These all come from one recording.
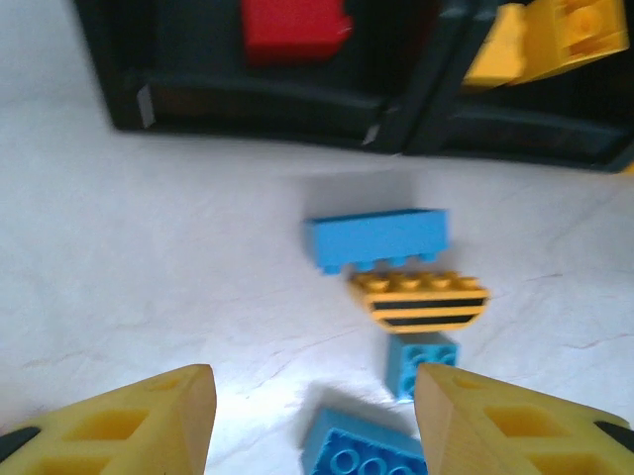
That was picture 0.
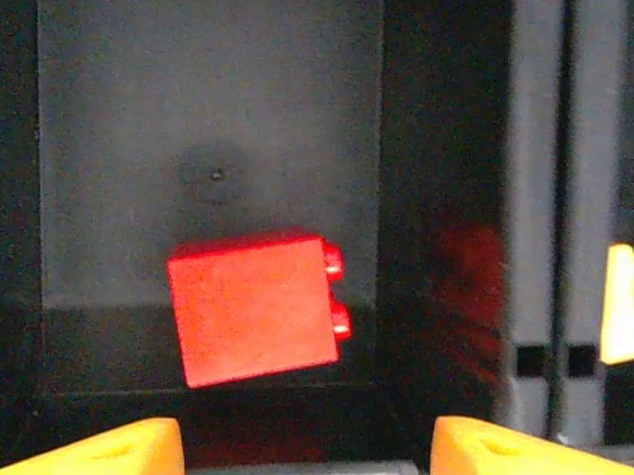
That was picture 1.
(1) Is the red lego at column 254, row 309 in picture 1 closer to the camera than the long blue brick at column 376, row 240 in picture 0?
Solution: Yes
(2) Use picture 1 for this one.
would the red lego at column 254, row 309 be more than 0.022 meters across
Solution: Yes
